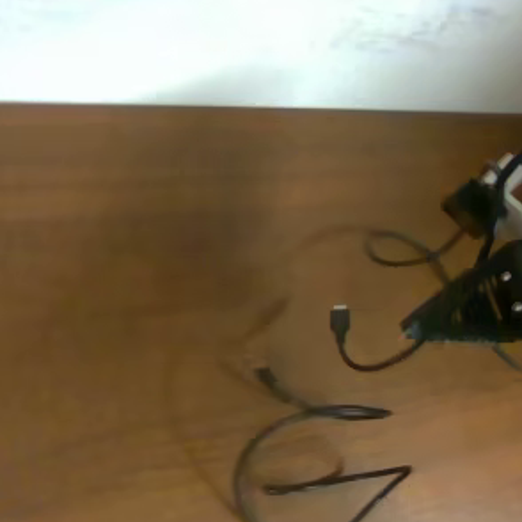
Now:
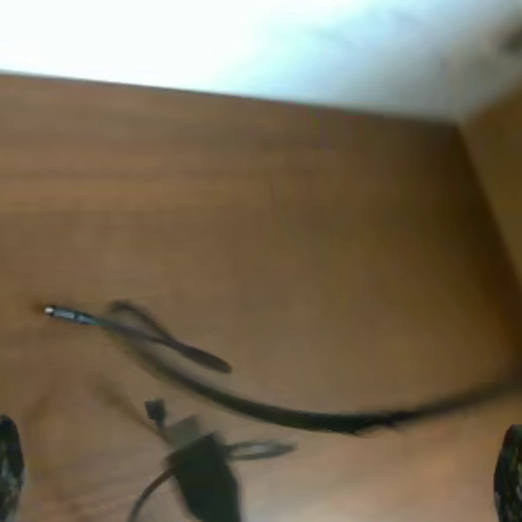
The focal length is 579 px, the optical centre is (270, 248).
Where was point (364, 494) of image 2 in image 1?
[484, 463]
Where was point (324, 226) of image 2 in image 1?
[425, 216]
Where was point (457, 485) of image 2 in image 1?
out of view
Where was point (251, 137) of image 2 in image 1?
[348, 142]
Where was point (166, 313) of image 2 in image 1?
[278, 293]
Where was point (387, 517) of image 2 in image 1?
[511, 487]
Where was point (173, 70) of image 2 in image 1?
[272, 90]
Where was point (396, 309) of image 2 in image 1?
hidden
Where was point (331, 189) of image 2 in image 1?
[430, 182]
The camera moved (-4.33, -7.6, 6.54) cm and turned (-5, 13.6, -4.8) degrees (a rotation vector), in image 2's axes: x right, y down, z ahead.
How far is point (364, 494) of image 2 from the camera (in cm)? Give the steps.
Same point in image 1: (484, 463)
Lens distortion: small
With the camera's turn undone = (484, 463) rotated by (5, -13.6, 4.8) degrees = (319, 408)
Disparity in y = 408 - 494 = -86 px
Pixels from centre = 408 - 248 = 160 px
Depth = (focal length * move down - pixels from centre * move ahead) / disparity = (579 * (-7.6) - 160 * 6.54) / (-86) = (-4400.4 - 1046.4) / (-86) = -5446.8 / (-86) = 63.3 cm
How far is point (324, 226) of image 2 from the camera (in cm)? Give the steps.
Same point in image 1: (425, 216)
Lens distortion: small
With the camera's turn undone = (425, 216) rotated by (5, -13.6, 4.8) degrees = (289, 174)
Disparity in y = 174 - 226 = -52 px
Pixels from centre = 174 - 248 = -74 px
Depth = (focal length * move down - pixels from centre * move ahead) / disparity = (579 * (-7.6) - (-74) * 6.54) / (-52) = (-4400.4 - (-483.96)) / (-52) = -3916.44 / (-52) = 75.3 cm
